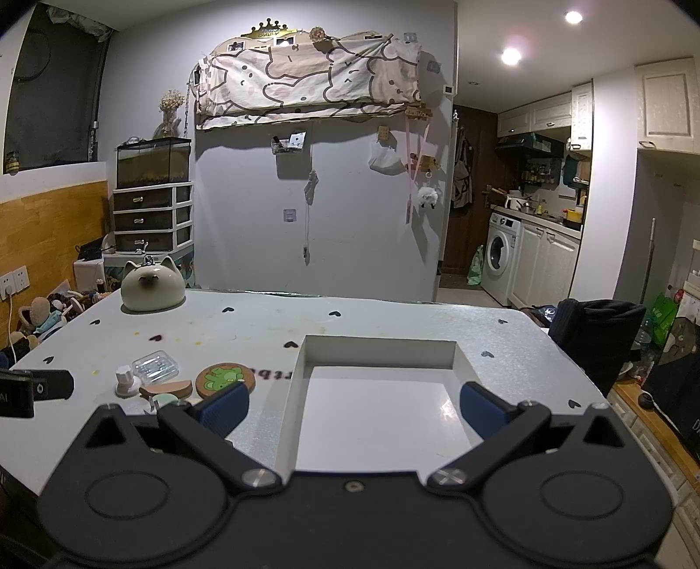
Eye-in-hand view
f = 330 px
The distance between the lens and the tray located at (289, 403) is 0.413 m.
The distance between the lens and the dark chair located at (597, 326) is 0.669 m.
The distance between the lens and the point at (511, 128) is 2.640 m.
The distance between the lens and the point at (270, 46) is 1.034 m.
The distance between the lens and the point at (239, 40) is 1.019 m.
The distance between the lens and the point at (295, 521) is 0.044 m.
